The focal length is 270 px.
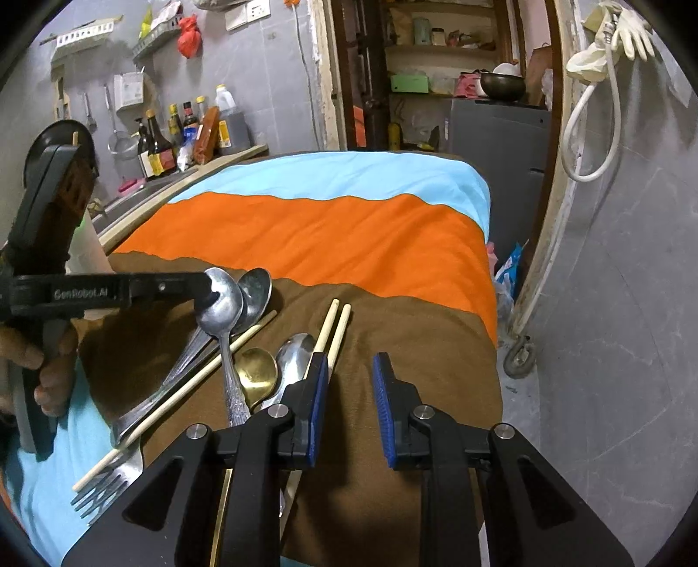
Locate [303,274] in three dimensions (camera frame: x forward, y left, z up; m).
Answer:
(0.201, 0.032, 0.013)

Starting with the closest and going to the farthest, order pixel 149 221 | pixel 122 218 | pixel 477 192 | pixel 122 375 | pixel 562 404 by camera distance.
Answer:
1. pixel 122 375
2. pixel 477 192
3. pixel 149 221
4. pixel 122 218
5. pixel 562 404

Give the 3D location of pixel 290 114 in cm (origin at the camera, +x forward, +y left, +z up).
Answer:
(69.3, 17.5, 54.9)

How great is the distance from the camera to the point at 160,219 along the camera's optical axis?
14.02 inches

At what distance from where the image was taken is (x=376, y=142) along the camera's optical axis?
4.520ft

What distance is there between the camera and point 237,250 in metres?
0.244

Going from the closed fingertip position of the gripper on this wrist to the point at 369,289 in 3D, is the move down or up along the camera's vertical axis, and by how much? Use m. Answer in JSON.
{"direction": "up", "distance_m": 0.038}

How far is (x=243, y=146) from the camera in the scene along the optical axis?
2.416 ft

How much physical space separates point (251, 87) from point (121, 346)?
870 mm

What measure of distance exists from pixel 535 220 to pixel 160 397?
1068 mm

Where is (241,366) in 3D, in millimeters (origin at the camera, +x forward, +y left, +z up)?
(132, 56, -40)

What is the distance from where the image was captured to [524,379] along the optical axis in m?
0.829

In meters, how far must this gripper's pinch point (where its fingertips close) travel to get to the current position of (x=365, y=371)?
0.011

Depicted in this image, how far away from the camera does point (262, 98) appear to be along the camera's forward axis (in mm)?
668

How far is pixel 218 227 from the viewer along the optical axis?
0.955 ft

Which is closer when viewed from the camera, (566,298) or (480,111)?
(566,298)

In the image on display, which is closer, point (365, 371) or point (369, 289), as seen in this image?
point (365, 371)

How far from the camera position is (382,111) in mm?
1317

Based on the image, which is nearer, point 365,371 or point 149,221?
point 365,371

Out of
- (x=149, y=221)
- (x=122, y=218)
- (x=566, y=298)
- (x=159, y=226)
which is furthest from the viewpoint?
(x=566, y=298)

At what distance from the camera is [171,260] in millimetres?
252

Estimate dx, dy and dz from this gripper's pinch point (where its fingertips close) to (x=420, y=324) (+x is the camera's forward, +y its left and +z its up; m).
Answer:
(0.028, -0.043, 0.016)

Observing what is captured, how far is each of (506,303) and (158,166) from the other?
56.73 inches

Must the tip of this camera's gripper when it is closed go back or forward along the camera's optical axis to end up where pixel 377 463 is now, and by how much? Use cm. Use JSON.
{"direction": "back", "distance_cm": 3.0}

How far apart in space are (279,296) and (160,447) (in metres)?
0.127

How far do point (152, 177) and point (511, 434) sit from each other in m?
1.133

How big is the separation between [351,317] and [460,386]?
76mm
